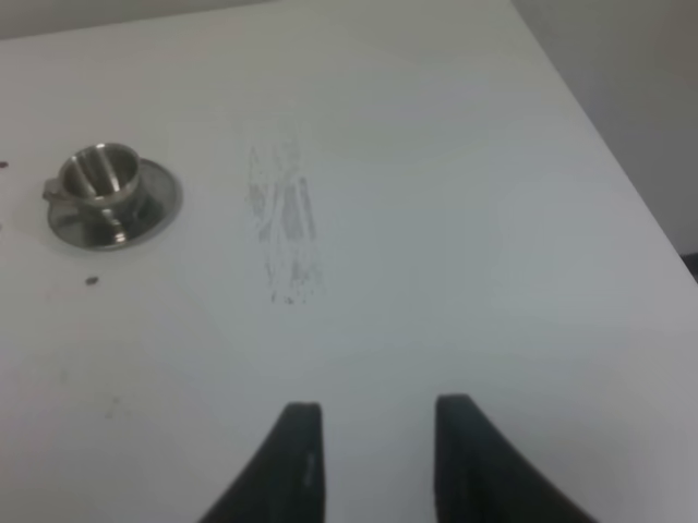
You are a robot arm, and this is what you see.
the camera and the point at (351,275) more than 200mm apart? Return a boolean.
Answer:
true
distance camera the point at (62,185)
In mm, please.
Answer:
456
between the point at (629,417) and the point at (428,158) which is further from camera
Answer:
point at (428,158)
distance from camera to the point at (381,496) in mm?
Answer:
347
